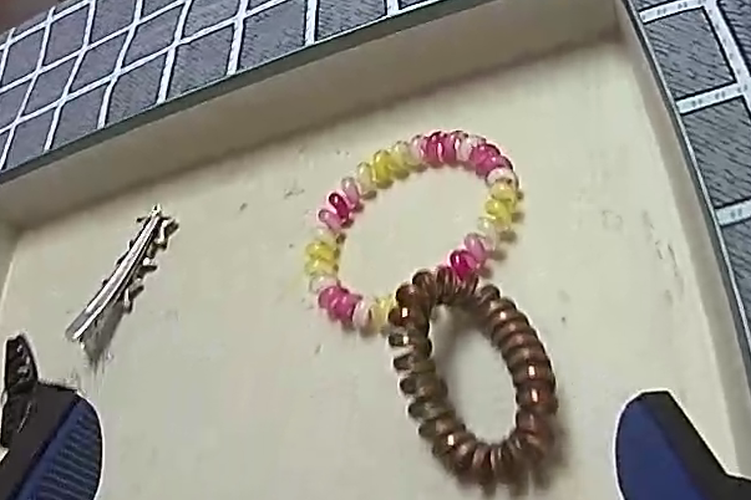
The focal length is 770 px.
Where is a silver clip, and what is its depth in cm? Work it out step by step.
Location: (116, 294)
Edges: (82, 343), (167, 216)
Size in the image = √((167 - 82)² + (343 - 216)²) = 153 px
Real size ≈ 5.9 cm
Depth = focal length × real size / size in the image = 770 × 5.9 / 153 = 29.7 cm
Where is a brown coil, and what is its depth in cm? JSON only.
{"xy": [511, 462], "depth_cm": 18.0}
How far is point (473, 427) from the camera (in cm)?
19.6
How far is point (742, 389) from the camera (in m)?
0.150
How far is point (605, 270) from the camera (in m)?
0.205
